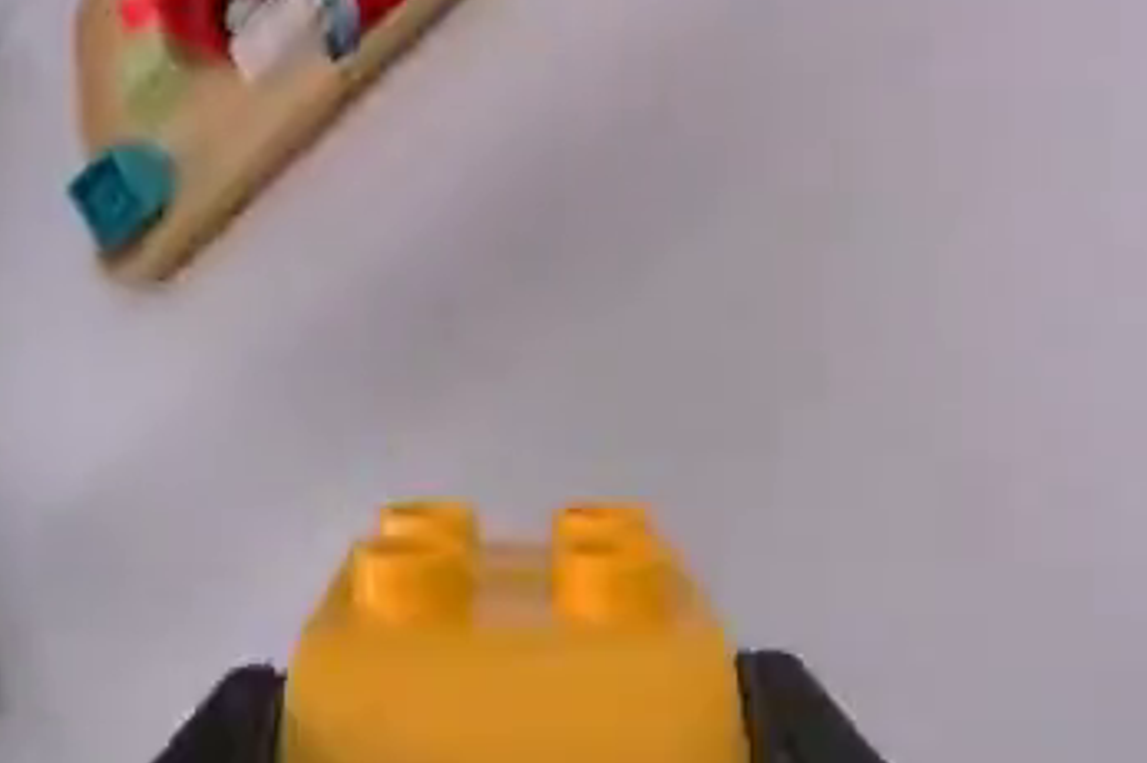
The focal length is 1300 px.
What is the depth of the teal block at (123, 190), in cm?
50.8
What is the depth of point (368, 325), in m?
0.41
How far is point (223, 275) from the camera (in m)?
0.48
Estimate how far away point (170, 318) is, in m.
0.49
